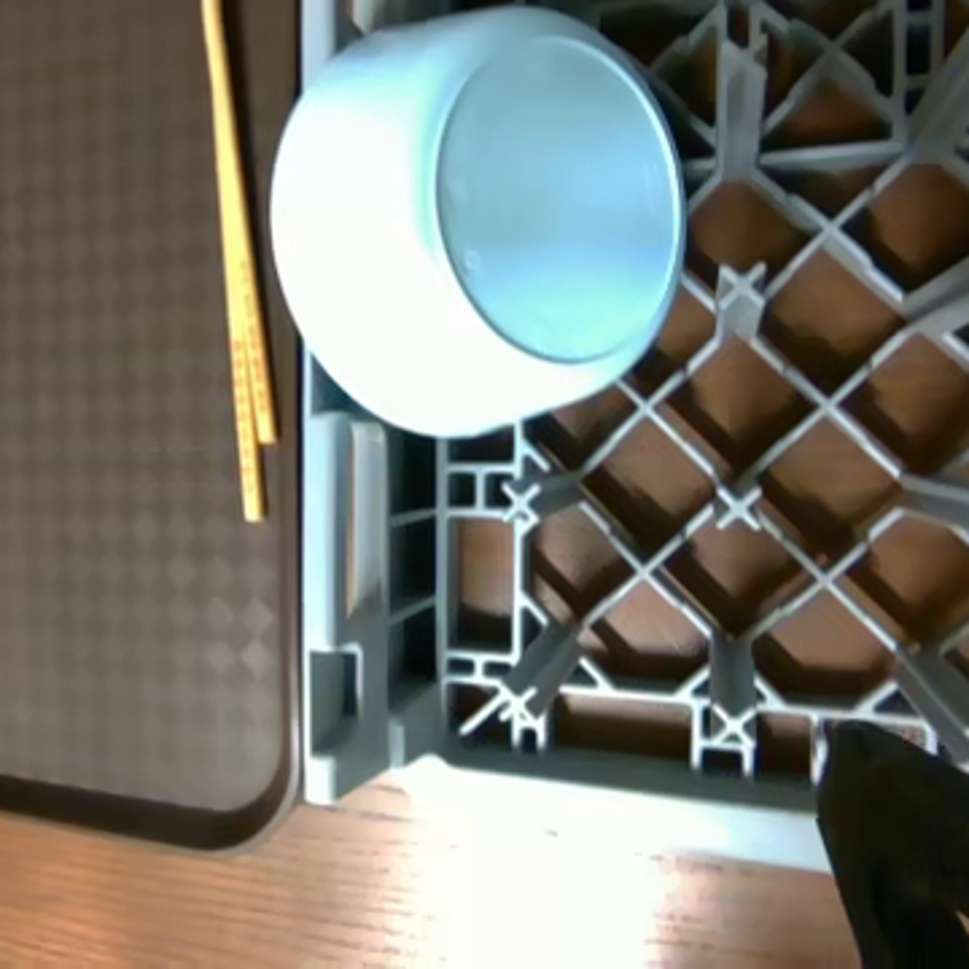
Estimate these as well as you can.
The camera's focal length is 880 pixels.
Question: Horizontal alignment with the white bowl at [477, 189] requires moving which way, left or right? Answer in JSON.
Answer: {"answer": "right"}

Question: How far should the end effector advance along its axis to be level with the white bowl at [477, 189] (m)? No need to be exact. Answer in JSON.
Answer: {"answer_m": 0.14}

